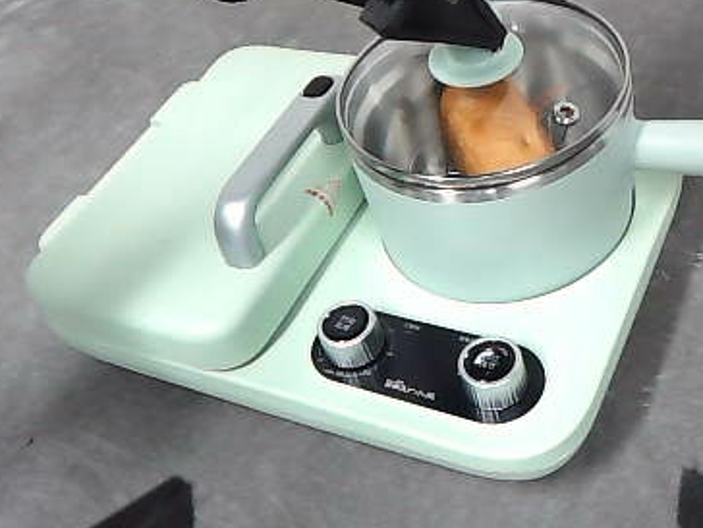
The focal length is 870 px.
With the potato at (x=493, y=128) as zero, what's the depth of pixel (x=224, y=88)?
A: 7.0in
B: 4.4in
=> A
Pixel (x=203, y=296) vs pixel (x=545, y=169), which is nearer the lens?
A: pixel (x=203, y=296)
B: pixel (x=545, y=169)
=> B
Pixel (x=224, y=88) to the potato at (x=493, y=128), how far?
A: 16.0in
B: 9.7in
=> B
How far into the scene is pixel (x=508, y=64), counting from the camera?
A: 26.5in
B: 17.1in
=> B
